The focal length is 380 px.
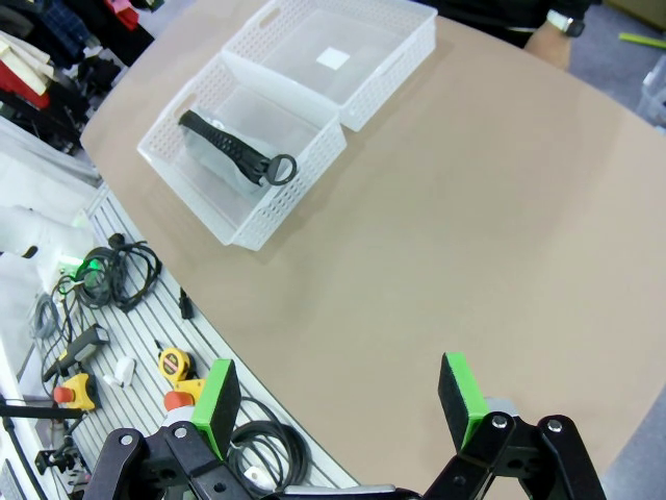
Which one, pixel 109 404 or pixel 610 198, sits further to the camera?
pixel 109 404

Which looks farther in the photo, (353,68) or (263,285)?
(353,68)

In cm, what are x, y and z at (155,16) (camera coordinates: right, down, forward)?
(-152.6, -206.3, 252.5)

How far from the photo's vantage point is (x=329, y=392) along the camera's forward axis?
1.395 feet

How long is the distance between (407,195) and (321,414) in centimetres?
28.4

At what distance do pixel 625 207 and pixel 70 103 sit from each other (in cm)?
282.7

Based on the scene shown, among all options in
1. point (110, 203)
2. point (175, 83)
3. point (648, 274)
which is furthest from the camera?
point (110, 203)

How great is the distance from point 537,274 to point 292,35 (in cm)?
56.4

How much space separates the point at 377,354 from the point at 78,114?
2.712 metres

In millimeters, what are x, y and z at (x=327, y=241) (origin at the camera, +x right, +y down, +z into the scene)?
(-8, -20, 477)

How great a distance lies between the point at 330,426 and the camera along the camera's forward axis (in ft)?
1.357

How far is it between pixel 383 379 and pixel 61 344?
0.870 metres

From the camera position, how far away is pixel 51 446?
68.5 cm

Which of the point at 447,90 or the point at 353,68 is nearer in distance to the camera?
the point at 447,90

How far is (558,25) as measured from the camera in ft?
1.509

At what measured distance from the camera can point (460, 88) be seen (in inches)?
18.65

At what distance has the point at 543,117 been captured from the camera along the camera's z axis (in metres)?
0.424

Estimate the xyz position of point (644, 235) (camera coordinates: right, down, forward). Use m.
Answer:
(0.374, -0.025, 0.345)

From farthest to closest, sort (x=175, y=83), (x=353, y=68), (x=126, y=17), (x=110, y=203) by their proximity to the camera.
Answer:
(x=126, y=17) → (x=110, y=203) → (x=175, y=83) → (x=353, y=68)

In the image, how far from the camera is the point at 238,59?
0.528 m

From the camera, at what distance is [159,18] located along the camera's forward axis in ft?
8.140

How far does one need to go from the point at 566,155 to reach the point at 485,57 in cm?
19.4

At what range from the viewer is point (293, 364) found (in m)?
0.449
